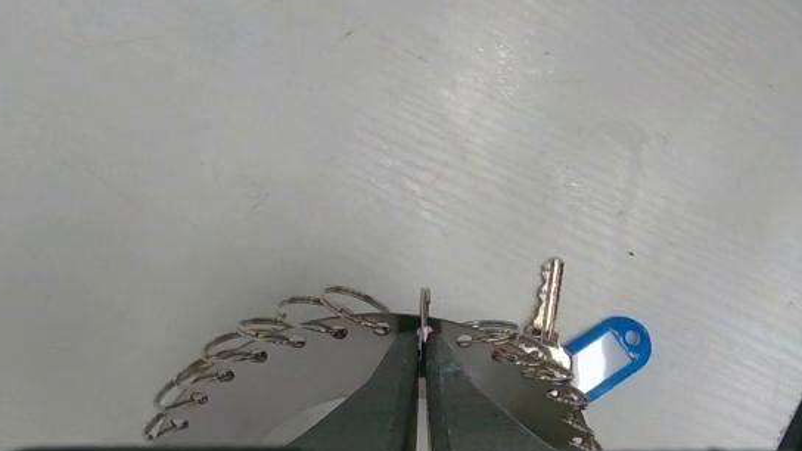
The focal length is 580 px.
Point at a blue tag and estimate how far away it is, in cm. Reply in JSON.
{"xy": [609, 354], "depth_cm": 22.1}
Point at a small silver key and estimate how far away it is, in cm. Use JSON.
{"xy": [546, 298], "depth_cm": 21.8}
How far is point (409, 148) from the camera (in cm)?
21.0
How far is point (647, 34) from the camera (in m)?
0.217
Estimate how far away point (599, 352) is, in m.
0.221
